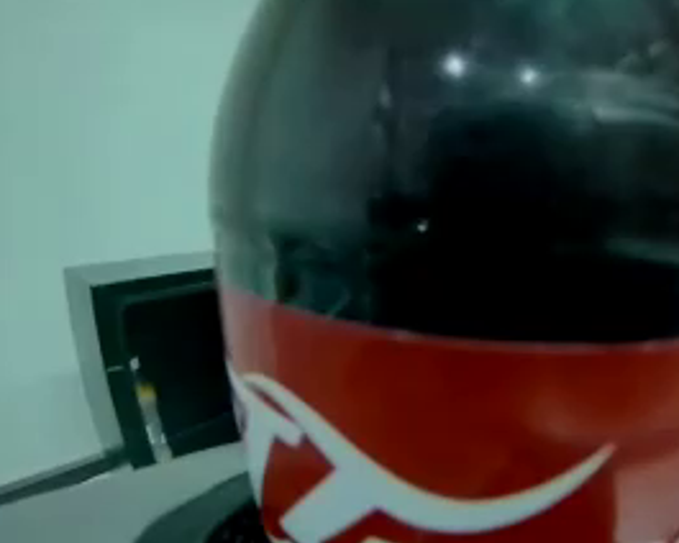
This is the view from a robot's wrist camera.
Looking through the camera, point 144,29 is about 965 millimetres away.
Looking through the camera, point 185,70 is about 1067 millimetres away.
The distance from the camera to point 175,221 comes out to 1125 millimetres.
